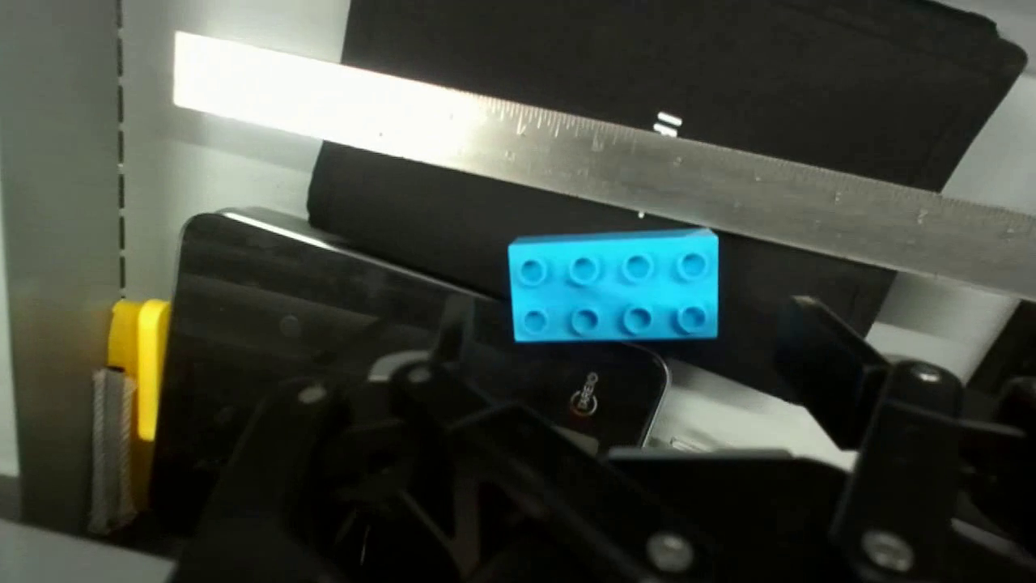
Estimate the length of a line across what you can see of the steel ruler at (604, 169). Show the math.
Actual size ≈ 2.6 cm
Edges: (597, 202), (615, 124)
Size in pixels = sqrt((615 - 597)^2 + (202 - 124)^2) = 80 px
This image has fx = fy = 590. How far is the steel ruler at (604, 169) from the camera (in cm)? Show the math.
Depth = focal length * actual size / size in pixels = 590 * 2.6 / 80 = 19.2 cm
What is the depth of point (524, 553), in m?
0.077
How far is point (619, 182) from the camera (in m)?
0.204
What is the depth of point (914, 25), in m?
0.188
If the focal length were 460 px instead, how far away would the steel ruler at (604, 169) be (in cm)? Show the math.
Depth = focal length * actual size / size in pixels = 460 * 2.6 / 80 = 14.9 cm
